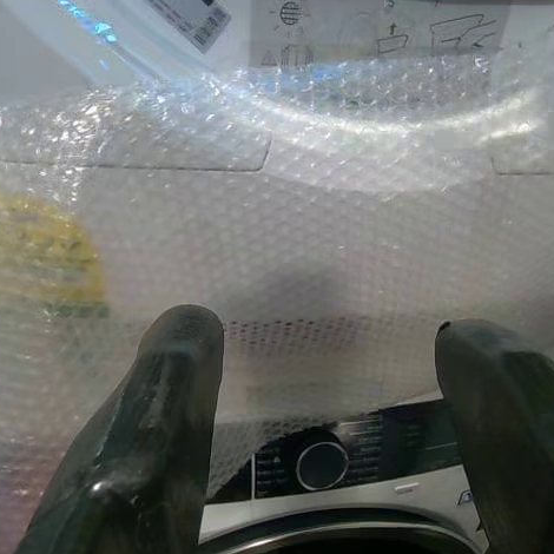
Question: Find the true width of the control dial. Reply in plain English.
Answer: The width across the control dial works out to 1.9 inches.

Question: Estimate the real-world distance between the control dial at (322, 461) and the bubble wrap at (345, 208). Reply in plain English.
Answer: Taking depth into account, the control dial at (322, 461) and the bubble wrap at (345, 208) are 10.0 inches apart.

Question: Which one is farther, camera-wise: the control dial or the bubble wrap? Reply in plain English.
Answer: Between the control dial and the bubble wrap, the object deeper in the scene is the control dial.

